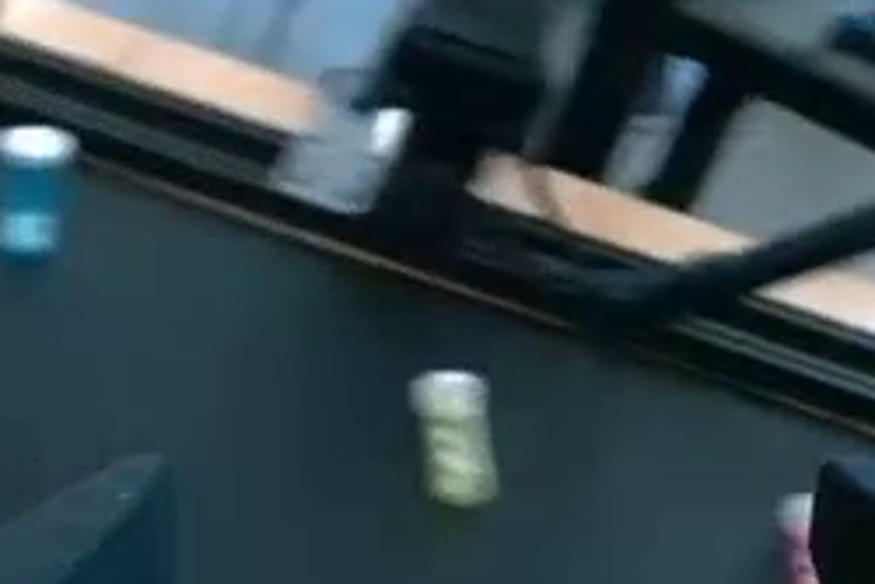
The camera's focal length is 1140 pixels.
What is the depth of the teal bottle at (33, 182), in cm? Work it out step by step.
Actual size: about 6.8 cm
Opposite edges: (33, 124), (33, 260)
Size in the image = 260 - 124 = 136 px
Distance from the camera = focal length * actual size / size in the image = 1140 * 6.8 / 136 = 57.0 cm
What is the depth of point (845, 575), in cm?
9.9
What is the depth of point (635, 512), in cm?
53.1
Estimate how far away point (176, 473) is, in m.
0.47
